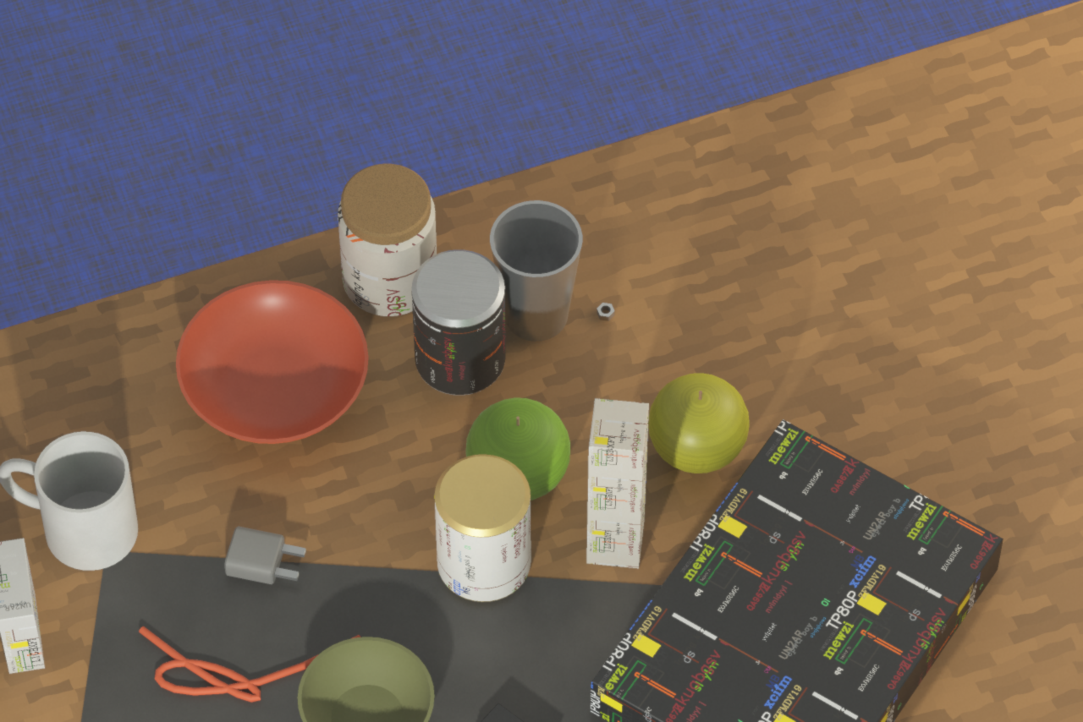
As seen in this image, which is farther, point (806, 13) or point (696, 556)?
point (806, 13)

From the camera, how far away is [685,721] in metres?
3.270

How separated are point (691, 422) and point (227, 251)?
1086 millimetres

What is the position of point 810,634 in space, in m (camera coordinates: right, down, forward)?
(0.208, 0.211, 3.311)

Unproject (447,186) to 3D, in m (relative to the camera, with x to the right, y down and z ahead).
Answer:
(-0.097, -0.180, 4.415)

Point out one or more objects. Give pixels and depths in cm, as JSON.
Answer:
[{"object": "bowl", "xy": [272, 361], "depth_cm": 350.0}, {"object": "mug", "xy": [80, 499], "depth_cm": 342.9}]

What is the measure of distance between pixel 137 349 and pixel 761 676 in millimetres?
600

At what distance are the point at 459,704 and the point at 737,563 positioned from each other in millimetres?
242

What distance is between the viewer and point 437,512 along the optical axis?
3.312 m

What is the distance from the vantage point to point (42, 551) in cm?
340.9

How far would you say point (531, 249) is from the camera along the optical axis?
349.8cm

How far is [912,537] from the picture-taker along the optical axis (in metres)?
3.357

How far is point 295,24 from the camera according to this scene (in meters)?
4.526

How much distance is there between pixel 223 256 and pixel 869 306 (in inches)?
40.38

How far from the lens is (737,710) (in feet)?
10.745

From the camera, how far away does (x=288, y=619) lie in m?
3.375

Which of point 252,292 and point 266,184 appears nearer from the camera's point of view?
point 252,292
